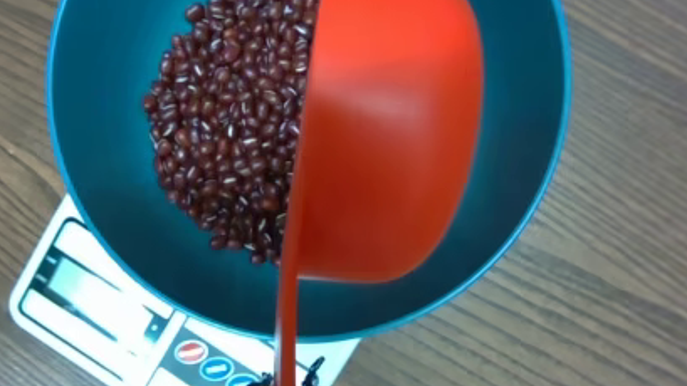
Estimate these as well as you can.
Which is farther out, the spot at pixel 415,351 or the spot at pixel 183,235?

The spot at pixel 415,351.

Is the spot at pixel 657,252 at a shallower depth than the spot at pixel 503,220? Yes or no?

No.

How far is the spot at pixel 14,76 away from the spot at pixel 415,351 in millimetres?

About 248 mm.

